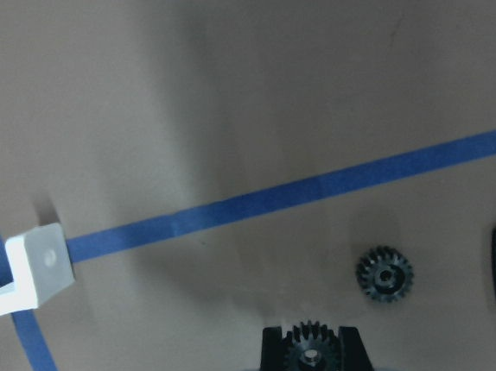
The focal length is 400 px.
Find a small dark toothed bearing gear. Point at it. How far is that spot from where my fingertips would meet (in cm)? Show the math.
Where the fingertips would meet: pixel (309, 352), depth: about 16.0 cm
Small dark toothed bearing gear: pixel (384, 272), depth: about 16.8 cm
Forward = object depth - fingertip depth = 16.8 - 16.0 = 0.8 cm
Right of the fingertips: about 3.2 cm
Down from the fingertips: about -3.1 cm
Distance = sqrt(forward^2 + right^2 + down^2) = sqrt(0.8^2 + 3.2^2 + (-3.1)^2) = 4.5 cm
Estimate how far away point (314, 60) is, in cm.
15.1
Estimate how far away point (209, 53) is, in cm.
14.8
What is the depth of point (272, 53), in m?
0.150
